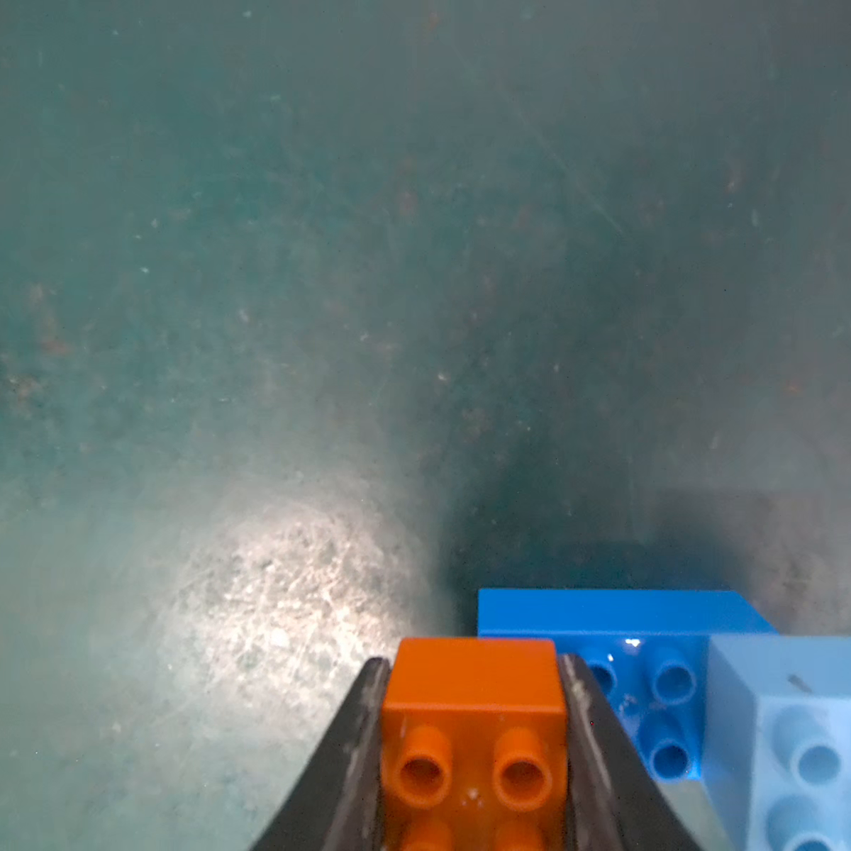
In the image, the sideways direction toward the dark-blue brick @ x=618, y=616 for the gripper is right.
With the dark-blue brick @ x=618, y=616 as the reference, the light-blue brick @ x=823, y=707 lies to the right in the picture.
Left/right direction to push the small orange brick @ x=474, y=707 to the dark-blue brick @ x=618, y=616: right.
